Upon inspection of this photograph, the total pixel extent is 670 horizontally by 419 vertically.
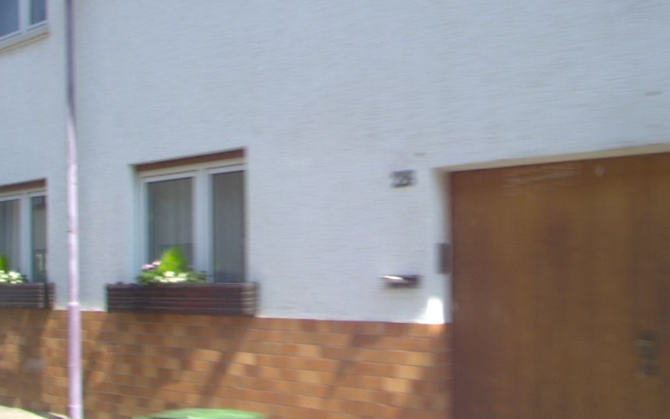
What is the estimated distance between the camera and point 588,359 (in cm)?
415

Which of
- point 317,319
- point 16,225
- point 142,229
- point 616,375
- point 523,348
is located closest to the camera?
point 616,375

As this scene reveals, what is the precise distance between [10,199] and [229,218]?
3.40 metres

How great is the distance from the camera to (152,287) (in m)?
5.93

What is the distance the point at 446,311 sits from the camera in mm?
4661

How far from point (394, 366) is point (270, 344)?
1.21 metres

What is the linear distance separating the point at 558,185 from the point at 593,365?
1.19 metres

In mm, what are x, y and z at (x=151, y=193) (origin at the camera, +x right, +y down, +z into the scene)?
(-1844, -142, 6559)

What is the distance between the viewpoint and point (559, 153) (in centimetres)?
414

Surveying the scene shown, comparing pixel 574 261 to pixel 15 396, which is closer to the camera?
pixel 574 261

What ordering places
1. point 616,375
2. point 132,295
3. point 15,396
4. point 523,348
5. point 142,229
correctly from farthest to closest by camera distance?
point 15,396
point 142,229
point 132,295
point 523,348
point 616,375

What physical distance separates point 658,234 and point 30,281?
6649 millimetres

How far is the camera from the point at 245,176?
6152 millimetres

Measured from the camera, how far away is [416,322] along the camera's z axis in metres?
4.58

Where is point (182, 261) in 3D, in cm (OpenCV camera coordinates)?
(-140, 47, 595)

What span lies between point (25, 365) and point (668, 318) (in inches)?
262

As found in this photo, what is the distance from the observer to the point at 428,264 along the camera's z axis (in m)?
4.57

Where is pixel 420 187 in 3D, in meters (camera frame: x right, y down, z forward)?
(0.62, -0.15, 4.65)

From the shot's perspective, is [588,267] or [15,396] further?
[15,396]

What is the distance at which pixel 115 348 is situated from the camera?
642 centimetres

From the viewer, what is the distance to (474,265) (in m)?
4.65

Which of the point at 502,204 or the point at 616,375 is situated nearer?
the point at 616,375

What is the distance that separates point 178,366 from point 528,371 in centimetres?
323
